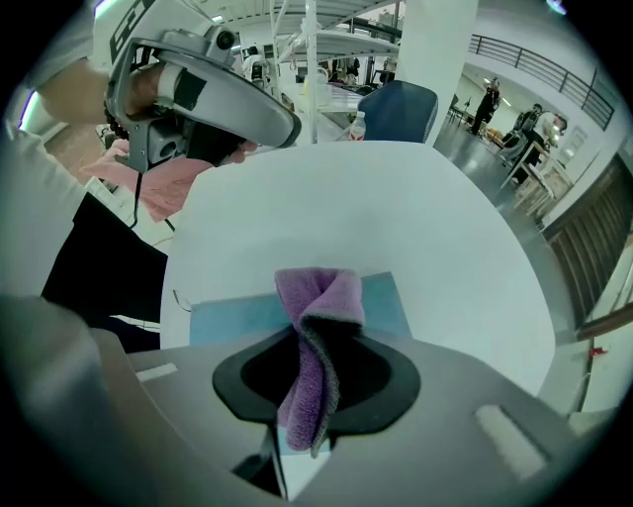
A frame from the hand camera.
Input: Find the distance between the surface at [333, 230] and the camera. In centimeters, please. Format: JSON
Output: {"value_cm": 17.9}
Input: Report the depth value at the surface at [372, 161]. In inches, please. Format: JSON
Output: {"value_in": 10.2}
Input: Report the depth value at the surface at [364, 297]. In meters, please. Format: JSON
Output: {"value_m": 0.134}
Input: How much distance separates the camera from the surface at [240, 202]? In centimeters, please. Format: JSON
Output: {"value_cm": 20.9}
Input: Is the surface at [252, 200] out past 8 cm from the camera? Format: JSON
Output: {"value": true}
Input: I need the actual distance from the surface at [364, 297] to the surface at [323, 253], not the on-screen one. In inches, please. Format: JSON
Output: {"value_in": 2.5}
